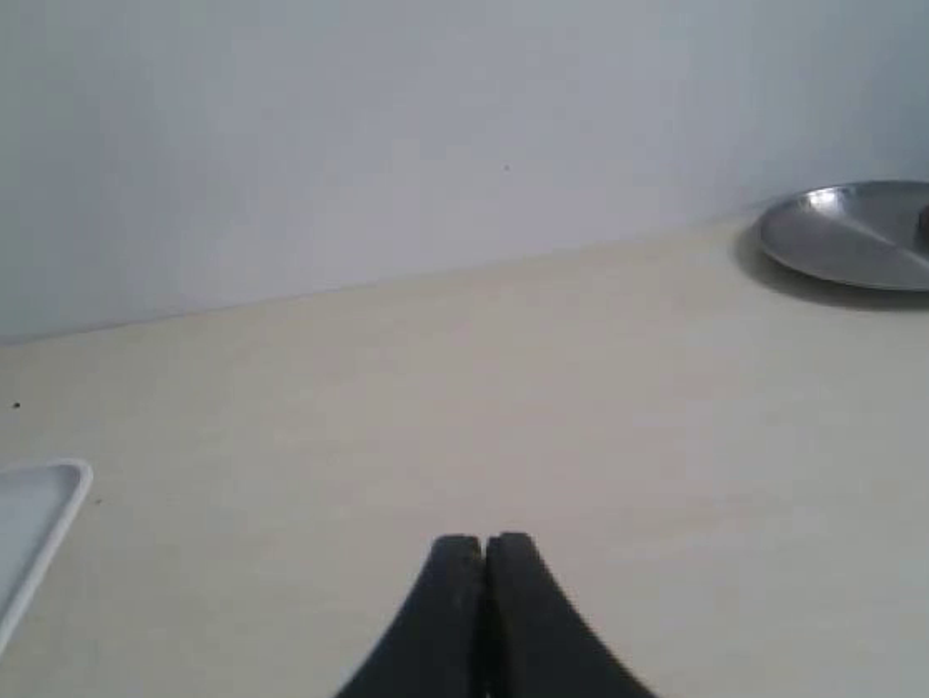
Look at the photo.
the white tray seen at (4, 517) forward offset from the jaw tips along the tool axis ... 301 millimeters
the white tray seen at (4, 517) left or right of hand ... left
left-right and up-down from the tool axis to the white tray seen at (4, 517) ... 255 millimeters left; 163 millimeters down
